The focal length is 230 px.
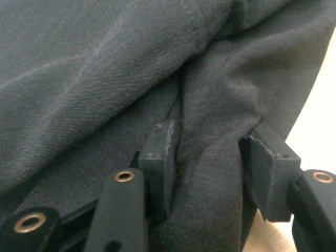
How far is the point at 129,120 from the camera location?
0.347ft

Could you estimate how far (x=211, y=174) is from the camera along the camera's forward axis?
0.280 ft

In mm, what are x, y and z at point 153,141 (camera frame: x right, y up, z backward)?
(-5, -5, -82)

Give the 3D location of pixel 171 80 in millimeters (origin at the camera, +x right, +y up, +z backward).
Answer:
(2, 23, -117)

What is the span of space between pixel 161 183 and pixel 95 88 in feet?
0.149

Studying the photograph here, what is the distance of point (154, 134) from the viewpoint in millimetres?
86

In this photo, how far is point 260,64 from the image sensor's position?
108 mm

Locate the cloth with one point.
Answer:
(96, 67)

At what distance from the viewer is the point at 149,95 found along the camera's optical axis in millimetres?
113

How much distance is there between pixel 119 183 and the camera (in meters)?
0.067

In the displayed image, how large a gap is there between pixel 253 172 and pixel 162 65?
0.058 meters

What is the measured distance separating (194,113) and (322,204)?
0.190ft

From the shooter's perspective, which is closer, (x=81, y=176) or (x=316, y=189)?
(x=316, y=189)

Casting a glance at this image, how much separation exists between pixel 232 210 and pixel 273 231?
26 mm

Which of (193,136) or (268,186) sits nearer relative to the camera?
(268,186)

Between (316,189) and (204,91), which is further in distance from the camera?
(204,91)

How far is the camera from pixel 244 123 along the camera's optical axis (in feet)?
0.307

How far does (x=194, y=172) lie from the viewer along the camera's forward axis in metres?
0.087
